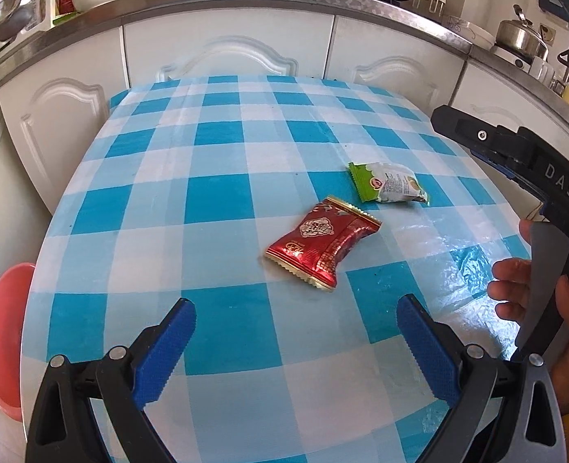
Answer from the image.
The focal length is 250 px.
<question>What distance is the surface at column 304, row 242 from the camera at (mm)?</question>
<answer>The camera is 170 mm from the surface at column 304, row 242.</answer>
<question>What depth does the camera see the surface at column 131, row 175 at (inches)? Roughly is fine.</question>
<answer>8 in from the camera.</answer>
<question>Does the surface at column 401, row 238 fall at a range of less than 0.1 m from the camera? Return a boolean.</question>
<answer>false</answer>
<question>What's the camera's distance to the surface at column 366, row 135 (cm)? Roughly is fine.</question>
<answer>Estimated at 31 cm.</answer>
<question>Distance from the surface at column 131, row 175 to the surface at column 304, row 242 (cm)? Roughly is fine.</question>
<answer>It's about 18 cm.</answer>
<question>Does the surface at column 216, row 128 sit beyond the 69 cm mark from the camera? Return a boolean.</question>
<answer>false</answer>
